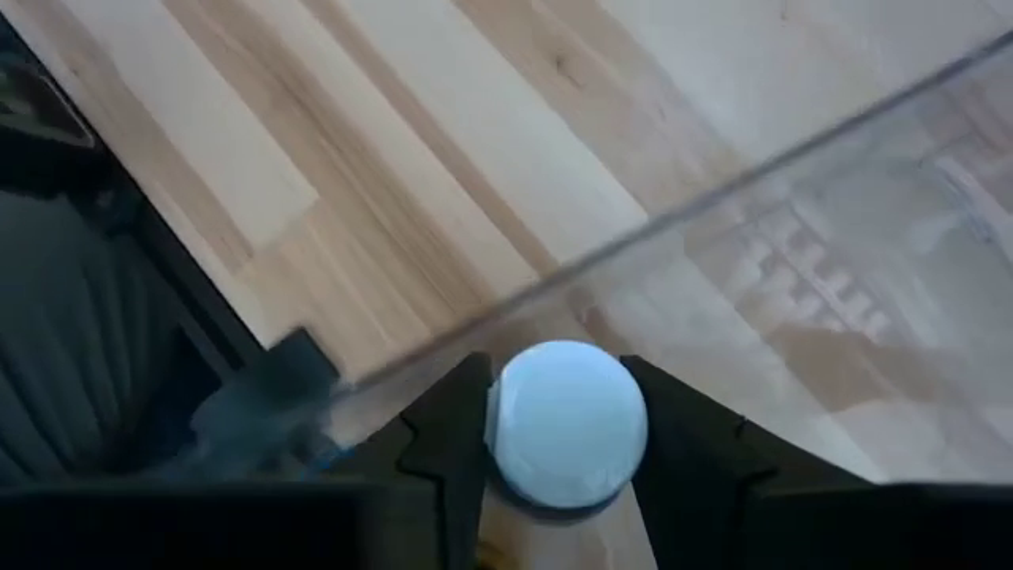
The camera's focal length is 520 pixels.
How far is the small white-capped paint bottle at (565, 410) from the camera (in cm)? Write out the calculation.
True size: about 2.9 cm
Edge pixels: (565, 341), (565, 521)
Size in the image = 521 - 341 = 180 px
Depth = focal length * true size / size in the image = 520 * 2.9 / 180 = 8.4 cm
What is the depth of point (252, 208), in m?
0.198
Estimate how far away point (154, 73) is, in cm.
20.5
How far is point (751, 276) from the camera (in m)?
0.179
